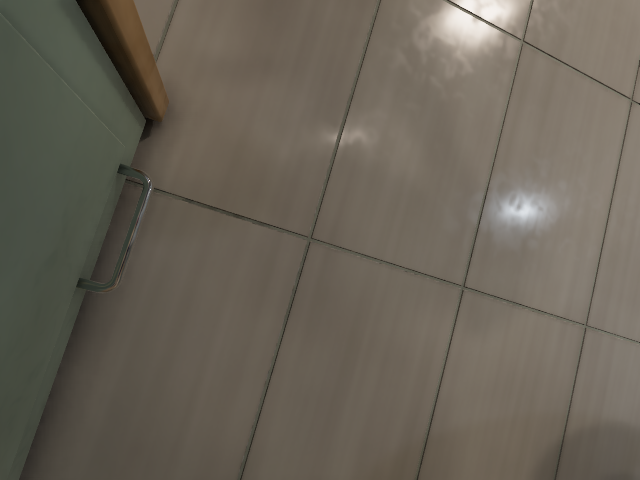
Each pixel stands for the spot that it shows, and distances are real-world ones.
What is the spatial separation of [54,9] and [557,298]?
0.684m

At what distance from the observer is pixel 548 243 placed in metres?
0.575

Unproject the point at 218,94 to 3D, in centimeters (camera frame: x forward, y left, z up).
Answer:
(44.8, 12.6, 18.1)

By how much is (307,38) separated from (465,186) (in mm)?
306

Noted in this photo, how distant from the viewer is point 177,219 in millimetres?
431

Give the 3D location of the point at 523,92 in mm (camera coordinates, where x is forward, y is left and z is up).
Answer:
(571, -323, 234)

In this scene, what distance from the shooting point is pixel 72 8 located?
20.9 cm

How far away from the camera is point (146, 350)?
41.8 cm

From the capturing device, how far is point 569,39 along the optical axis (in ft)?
1.966

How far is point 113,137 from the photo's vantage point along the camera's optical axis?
318 mm

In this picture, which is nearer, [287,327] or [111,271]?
[111,271]

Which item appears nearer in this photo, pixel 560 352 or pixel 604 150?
pixel 560 352

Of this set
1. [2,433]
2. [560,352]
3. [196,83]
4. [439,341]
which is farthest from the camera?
[560,352]

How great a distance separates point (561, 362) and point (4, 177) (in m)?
0.711

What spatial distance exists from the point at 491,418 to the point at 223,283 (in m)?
0.441

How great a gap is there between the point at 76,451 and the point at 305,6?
1.984 ft

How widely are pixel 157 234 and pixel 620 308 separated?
73.7 centimetres

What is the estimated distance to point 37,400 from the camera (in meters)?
0.345

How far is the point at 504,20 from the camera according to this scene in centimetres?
56.6

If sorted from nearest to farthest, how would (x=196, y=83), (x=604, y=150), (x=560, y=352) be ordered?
(x=196, y=83) → (x=560, y=352) → (x=604, y=150)

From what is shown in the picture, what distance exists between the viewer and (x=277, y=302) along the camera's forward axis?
0.459m

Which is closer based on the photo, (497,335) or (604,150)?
(497,335)

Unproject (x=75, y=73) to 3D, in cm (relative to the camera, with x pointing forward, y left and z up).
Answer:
(23.3, 15.8, 10.8)
